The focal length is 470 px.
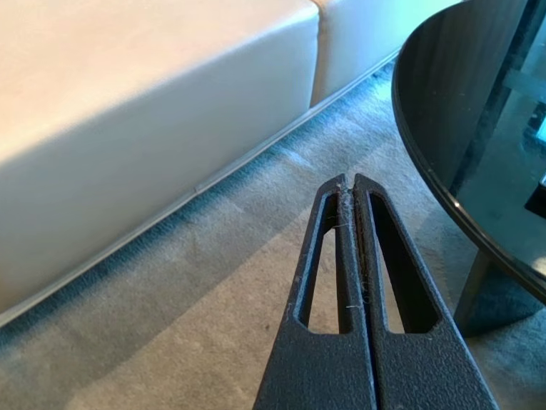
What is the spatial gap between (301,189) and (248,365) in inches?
19.58

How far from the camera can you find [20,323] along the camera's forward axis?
35.73 inches

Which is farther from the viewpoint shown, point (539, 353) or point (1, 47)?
point (539, 353)

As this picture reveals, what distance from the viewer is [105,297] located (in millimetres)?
951

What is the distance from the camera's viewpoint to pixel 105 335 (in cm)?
89.3

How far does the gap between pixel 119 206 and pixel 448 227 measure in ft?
2.417

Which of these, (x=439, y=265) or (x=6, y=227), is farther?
(x=439, y=265)

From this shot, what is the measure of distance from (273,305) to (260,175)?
1.329 ft

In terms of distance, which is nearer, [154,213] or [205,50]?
[205,50]

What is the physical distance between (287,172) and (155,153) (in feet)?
1.646

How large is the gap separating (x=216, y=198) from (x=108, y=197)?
0.414 m

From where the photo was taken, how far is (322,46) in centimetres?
105.3

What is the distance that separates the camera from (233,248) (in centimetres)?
105.7

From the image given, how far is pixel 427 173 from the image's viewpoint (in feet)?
1.858

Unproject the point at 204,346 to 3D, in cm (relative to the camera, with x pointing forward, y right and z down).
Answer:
(87.9, -12.7, 26.5)

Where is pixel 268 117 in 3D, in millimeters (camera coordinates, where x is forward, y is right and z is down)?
(1037, -8, -191)

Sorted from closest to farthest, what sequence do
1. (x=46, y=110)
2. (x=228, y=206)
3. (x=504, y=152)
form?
(x=504, y=152), (x=46, y=110), (x=228, y=206)

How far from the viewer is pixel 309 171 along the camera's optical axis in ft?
4.102

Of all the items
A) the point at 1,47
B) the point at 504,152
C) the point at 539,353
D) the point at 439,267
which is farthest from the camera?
the point at 439,267

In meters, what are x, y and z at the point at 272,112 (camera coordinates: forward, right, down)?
(1.037, 0.000, -0.202)

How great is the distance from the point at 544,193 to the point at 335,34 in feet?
2.204

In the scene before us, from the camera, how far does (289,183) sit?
1.217 m

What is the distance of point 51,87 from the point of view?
68.8cm
